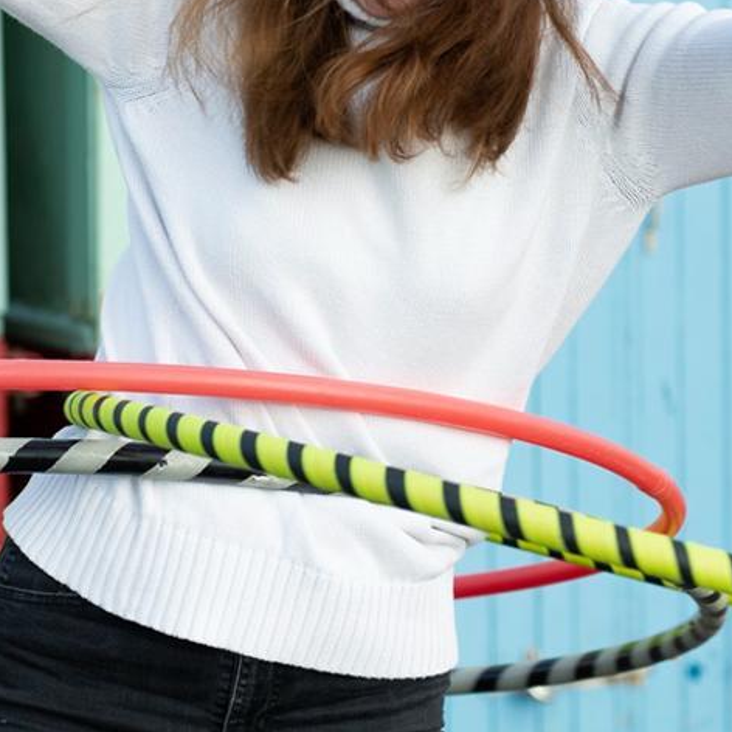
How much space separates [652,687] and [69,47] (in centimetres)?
368

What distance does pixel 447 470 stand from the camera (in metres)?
2.58

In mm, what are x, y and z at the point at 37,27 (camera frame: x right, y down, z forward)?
(-336, -347, 2574)

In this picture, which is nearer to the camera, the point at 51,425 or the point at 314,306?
the point at 314,306

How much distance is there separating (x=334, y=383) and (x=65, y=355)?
129 inches

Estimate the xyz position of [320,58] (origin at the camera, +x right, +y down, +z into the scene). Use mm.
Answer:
(-45, -305, 2497)

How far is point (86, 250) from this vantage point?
5.51 meters

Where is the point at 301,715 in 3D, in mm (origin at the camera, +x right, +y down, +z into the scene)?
(-63, 342, 2489)

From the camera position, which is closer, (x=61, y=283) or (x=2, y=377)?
(x=2, y=377)

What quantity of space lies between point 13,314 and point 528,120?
354cm

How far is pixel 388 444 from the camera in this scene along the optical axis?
99.5 inches

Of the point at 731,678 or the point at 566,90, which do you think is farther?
the point at 731,678

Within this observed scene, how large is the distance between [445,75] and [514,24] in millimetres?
93

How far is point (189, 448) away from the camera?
2413mm

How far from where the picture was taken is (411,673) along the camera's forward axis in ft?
8.27

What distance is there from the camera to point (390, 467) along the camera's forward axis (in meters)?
2.37

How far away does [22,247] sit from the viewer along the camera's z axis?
19.7ft

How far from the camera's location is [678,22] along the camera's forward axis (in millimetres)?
2544

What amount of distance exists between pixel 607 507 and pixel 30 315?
1397mm

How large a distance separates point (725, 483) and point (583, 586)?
42 cm

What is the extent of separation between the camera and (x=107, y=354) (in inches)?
105
